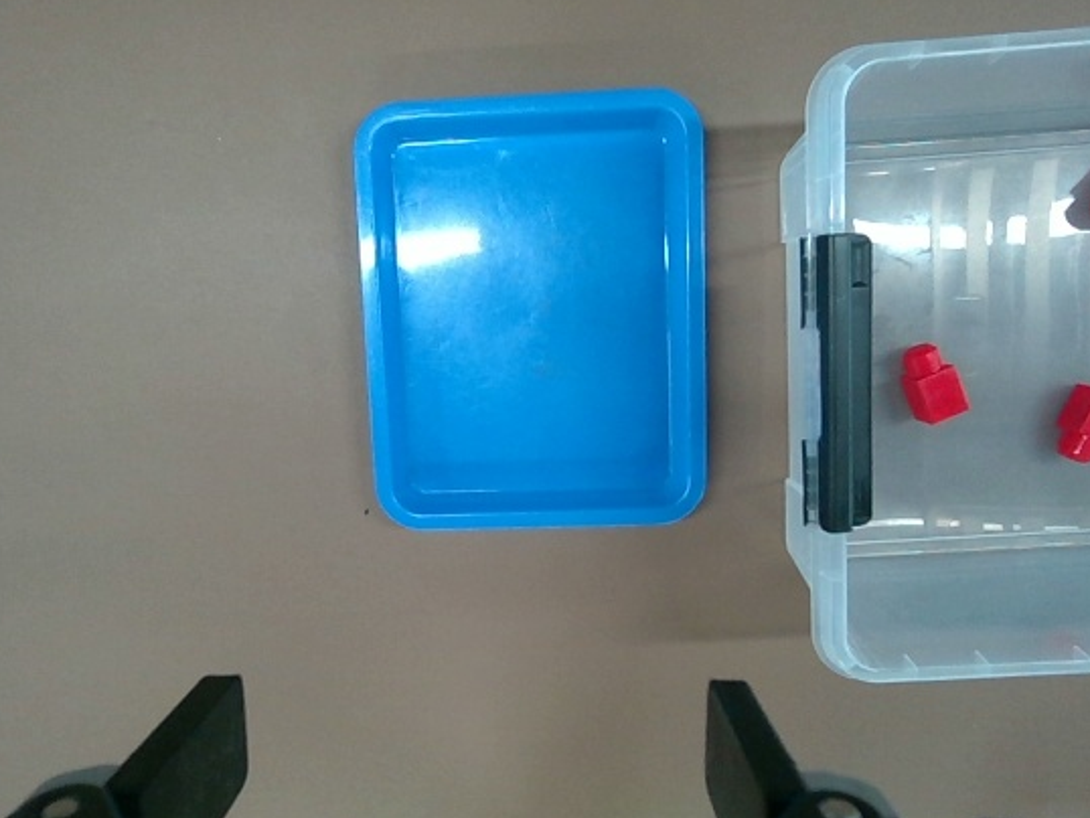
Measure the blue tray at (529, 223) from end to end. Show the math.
Physical span ≈ 33.3 cm
Edge pixels: (527, 96), (540, 525)
Span in pixels = √((540 - 527)² + (525 - 96)²) = 429 px
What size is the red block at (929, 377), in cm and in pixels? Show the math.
Physical span ≈ 6.1 cm
Edge pixels: (919, 345), (944, 419)
Span in pixels = √((944 - 919)² + (419 - 345)²) = 78 px
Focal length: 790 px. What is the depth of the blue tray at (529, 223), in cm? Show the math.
Distance = focal length × physical span / span in pixels = 790 × 33.3 / 429 = 61.3 cm
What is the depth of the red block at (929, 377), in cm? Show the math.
Distance = focal length × physical span / span in pixels = 790 × 6.1 / 78 = 61.8 cm
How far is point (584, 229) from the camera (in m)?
0.63
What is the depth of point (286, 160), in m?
0.63
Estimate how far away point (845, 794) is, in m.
0.11
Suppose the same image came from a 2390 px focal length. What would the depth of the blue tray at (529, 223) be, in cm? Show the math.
Distance = focal length × physical span / span in pixels = 2390 × 33.3 / 429 = 185.5 cm
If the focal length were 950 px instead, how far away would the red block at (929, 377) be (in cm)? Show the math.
Distance = focal length × physical span / span in pixels = 950 × 6.1 / 78 = 74.3 cm
